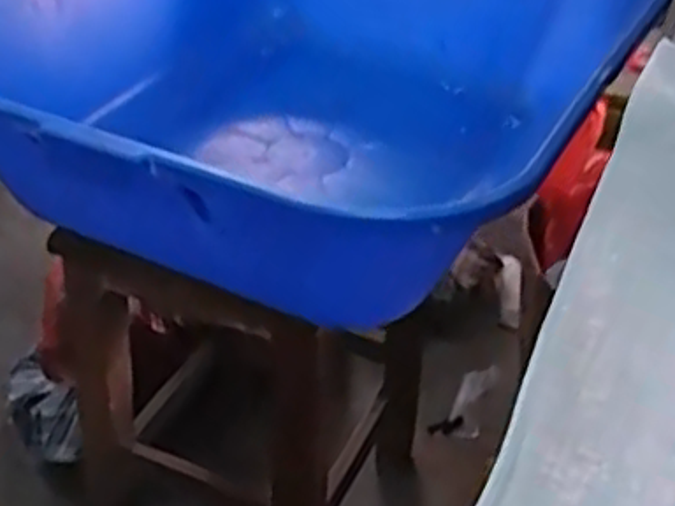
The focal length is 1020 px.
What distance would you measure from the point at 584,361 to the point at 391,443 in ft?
3.090

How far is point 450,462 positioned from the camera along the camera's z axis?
1.277 metres

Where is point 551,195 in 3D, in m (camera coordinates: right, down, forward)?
(0.243, -0.064, 1.178)

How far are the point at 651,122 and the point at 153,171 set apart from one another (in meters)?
0.296

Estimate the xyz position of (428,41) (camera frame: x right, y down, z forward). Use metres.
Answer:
(0.095, -0.222, 1.095)

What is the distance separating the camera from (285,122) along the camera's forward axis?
1014 millimetres

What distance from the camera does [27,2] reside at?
0.896 metres

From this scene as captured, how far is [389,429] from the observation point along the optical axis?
1277 mm

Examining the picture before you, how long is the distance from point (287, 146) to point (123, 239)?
0.825ft

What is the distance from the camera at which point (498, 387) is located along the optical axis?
148.4cm

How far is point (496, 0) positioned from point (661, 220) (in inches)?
25.78

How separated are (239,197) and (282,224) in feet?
0.108

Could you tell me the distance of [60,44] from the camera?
0.918 meters

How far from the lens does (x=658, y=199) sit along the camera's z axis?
448 mm

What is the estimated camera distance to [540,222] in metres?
1.164

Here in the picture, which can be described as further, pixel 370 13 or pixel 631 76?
pixel 631 76

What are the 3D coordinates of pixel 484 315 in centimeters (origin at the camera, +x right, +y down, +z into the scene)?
(20.9, 9.0, 146.1)

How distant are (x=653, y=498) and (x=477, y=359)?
3.830ft

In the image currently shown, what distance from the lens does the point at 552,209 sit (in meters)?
1.194
